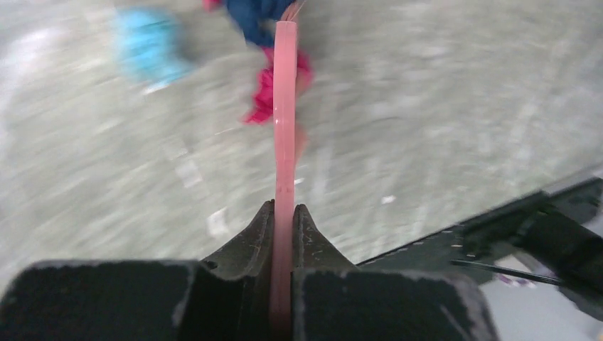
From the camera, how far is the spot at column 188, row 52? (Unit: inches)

8.9 inches

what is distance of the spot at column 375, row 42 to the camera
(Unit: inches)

9.9 inches

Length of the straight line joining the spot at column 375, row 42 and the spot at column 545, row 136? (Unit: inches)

9.4 inches

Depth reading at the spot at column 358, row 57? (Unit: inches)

10.0 inches

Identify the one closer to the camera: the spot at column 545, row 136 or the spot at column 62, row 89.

The spot at column 62, row 89

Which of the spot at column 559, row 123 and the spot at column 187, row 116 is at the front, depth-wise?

The spot at column 187, row 116

